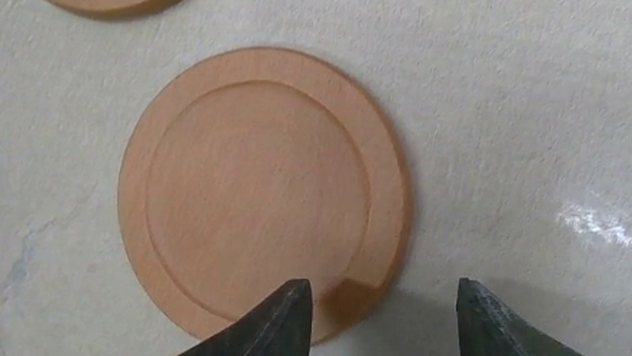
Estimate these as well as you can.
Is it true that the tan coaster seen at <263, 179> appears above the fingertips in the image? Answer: Yes.
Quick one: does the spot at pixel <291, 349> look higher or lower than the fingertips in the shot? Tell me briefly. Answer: In the shot, the spot at pixel <291, 349> appears lower than the fingertips.
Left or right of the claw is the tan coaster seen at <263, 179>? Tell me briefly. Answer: Easy: left.
